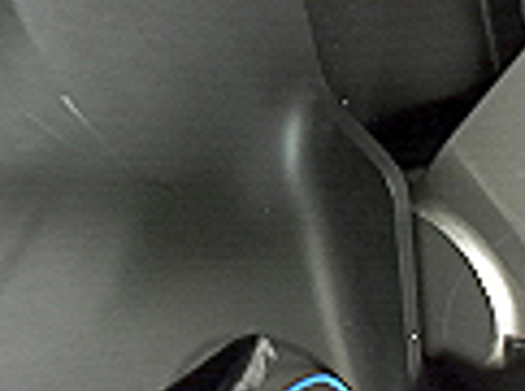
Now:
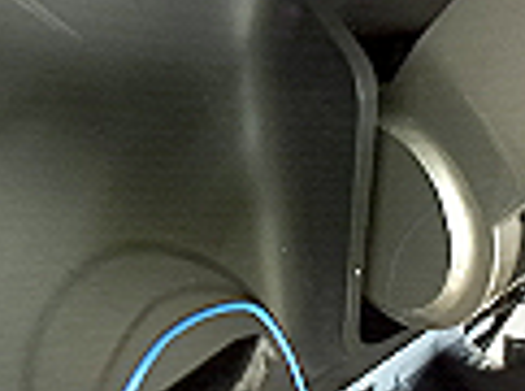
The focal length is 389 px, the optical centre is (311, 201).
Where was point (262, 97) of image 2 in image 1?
[309, 201]
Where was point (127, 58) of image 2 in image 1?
[202, 198]
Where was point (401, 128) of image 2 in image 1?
[431, 210]
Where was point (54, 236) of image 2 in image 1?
[162, 348]
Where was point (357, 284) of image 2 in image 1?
[416, 346]
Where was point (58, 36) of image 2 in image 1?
[152, 196]
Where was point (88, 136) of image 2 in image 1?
[180, 264]
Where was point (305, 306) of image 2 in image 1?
[372, 370]
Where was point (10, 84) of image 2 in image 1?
[123, 239]
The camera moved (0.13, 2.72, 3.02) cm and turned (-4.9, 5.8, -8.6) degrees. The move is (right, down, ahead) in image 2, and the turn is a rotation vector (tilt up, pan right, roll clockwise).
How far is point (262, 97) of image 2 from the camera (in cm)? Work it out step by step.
Same point in image 1: (309, 201)
Lens distortion: small
Corrected for the turn = (309, 201) rotated by (4.9, -5.8, 8.6) degrees = (272, 164)
Parallax in y = 164 - 97 = 67 px
Pixels from centre = 164 - 201 = -37 px
Depth = (focal length * move down - pixels from centre * move ahead) / parallax = (389 * 2.72 - (-37) * 3.02) / 67 = (1058.08 - (-111.74)) / 67 = 1169.82 / 67 = 17.5 cm
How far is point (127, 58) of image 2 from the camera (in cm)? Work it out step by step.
Same point in image 1: (202, 198)
Lens distortion: small
Corrected for the turn = (202, 198) rotated by (4.9, -5.8, 8.6) degrees = (162, 144)
Parallax in y = 144 - 58 = 86 px
Pixels from centre = 144 - 201 = -57 px
Depth = (focal length * move down - pixels from centre * move ahead) / parallax = (389 * 2.72 - (-57) * 3.02) / 86 = (1058.08 - (-172.14)) / 86 = 1230.22 / 86 = 14.3 cm
